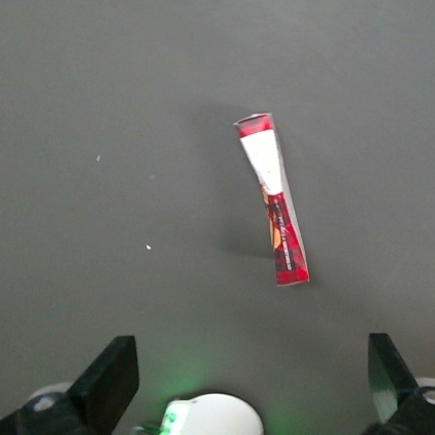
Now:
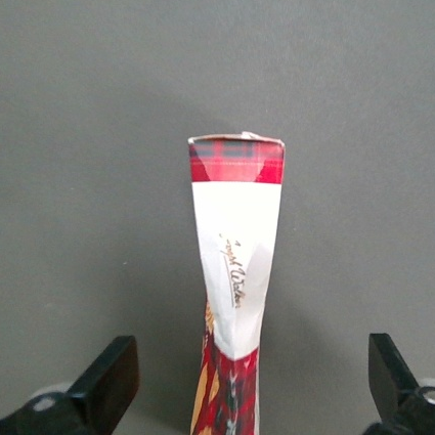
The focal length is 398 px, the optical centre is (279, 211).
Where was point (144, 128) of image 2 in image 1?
[210, 122]
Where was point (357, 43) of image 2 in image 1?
[293, 48]
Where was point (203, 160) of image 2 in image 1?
[241, 129]
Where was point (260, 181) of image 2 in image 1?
[264, 130]
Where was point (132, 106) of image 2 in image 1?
[201, 114]
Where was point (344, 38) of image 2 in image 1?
[286, 48]
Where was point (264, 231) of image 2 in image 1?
[271, 147]
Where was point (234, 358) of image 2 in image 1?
[273, 194]
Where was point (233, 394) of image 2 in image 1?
[278, 207]
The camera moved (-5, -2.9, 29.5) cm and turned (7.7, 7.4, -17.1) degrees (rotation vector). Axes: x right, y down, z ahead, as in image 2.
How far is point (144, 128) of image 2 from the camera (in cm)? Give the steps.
Same point in image 1: (210, 122)
Lens distortion: small
Corrected for the turn = (210, 122) rotated by (-7.7, -7.4, 17.1) degrees = (180, 151)
Shift in x = 180 − 144 = 36 px
Pixels from centre = 180 − 279 = -99 px
Depth = (focal length × move right − pixels from centre × move ahead) / shift = (398 × (-5) − (-99) × 29.5) / 36 = (-1990 − (-2920.5)) / 36 = 930.5 / 36 = 25.8 cm
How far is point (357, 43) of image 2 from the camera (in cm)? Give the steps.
Same point in image 1: (293, 48)
Lens distortion: small
Corrected for the turn = (293, 48) rotated by (-7.7, -7.4, 17.1) degrees = (280, 111)
Shift in x = 280 − 357 = -77 px
Pixels from centre = 280 − 279 = 1 px
Depth = (focal length × move right − pixels from centre × move ahead) / shift = (398 × (-5) − 1 × 29.5) / (-77) = (-1990 − 29.5) / (-77) = -2019.5 / (-77) = 26.2 cm
